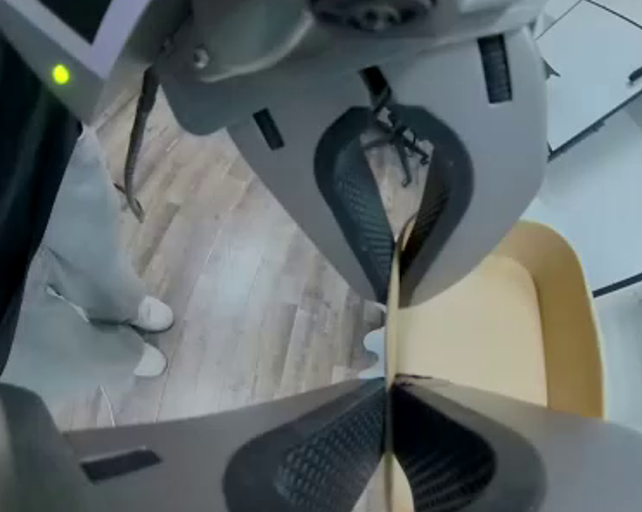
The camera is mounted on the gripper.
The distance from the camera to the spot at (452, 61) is 57 millimetres.
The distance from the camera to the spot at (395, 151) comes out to 2001 millimetres.
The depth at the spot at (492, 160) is 71 millimetres.
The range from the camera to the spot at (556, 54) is 942 millimetres.
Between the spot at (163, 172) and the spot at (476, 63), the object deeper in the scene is the spot at (163, 172).
